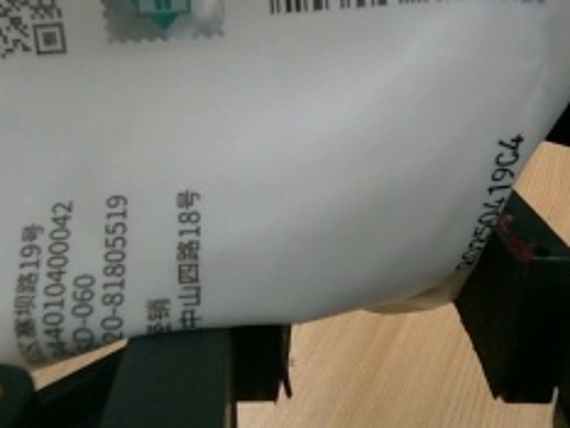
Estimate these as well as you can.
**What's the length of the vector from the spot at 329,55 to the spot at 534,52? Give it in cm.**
about 2.5 cm

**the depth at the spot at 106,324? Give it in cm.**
about 6.5 cm

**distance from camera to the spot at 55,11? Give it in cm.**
about 6.3 cm

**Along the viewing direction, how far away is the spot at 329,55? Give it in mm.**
about 62 mm

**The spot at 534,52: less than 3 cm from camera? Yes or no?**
no

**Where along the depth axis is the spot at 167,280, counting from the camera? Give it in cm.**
about 6.5 cm

